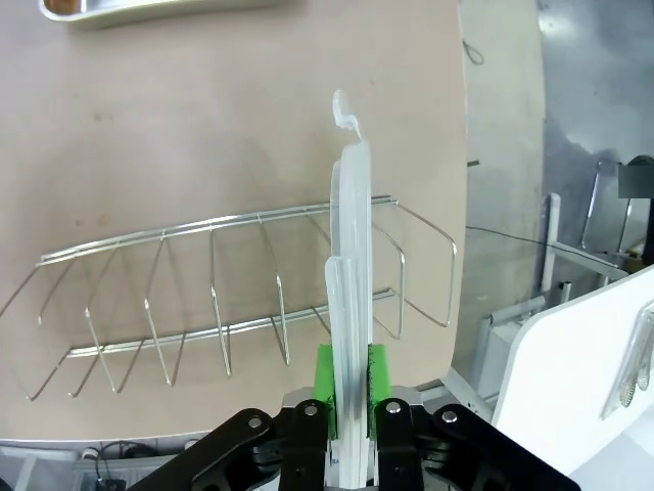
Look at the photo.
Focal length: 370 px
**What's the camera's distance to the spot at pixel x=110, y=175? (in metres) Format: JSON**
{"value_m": 0.239}

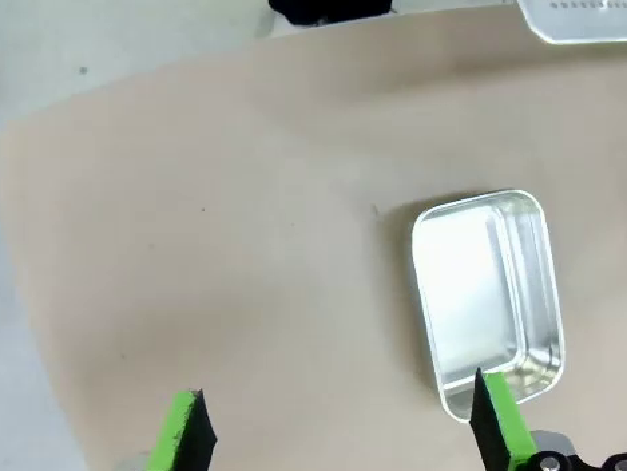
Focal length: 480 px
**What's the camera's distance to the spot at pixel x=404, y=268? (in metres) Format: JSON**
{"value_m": 0.421}

